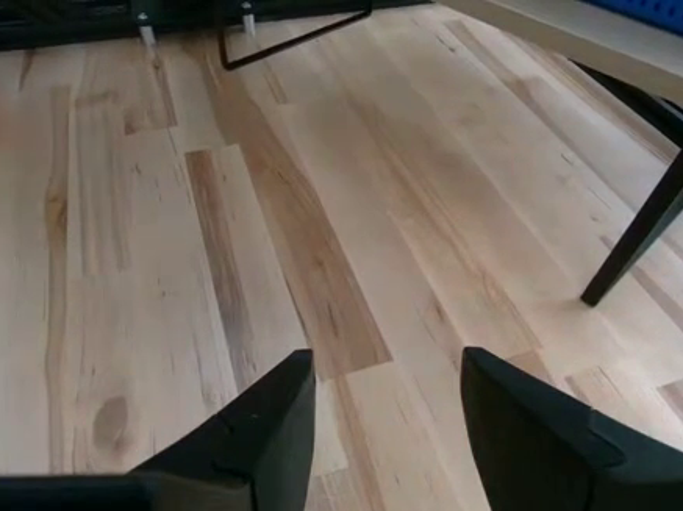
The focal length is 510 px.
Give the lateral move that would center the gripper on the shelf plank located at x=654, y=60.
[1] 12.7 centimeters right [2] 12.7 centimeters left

[1]

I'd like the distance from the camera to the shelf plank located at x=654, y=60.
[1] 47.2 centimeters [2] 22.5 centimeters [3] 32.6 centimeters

[2]

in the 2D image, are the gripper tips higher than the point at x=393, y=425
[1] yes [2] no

[1]

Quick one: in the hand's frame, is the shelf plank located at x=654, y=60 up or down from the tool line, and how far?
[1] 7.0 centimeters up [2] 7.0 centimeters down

[1]

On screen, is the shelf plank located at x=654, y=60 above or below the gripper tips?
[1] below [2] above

[2]

